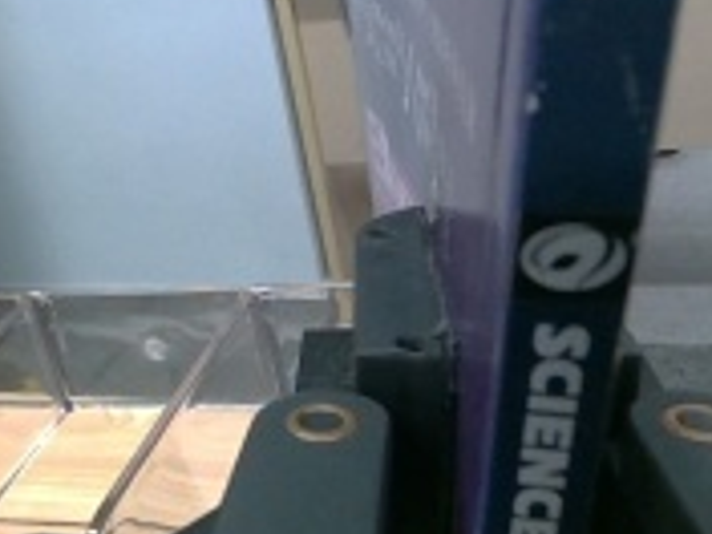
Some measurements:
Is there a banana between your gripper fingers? No, there is no banana between your gripper fingers.
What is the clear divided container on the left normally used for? It is normally used for keeping small items sorted in separate compartments.
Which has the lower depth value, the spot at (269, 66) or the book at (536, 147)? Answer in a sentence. The nearer one is the book at (536, 147).
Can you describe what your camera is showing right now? A dark blue spine with white lettering stands upright between your dark gripper fingers, with a clear divided container on a wooden surface to the left.
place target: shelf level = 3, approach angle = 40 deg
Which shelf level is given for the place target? The place target's shelf level is 3.
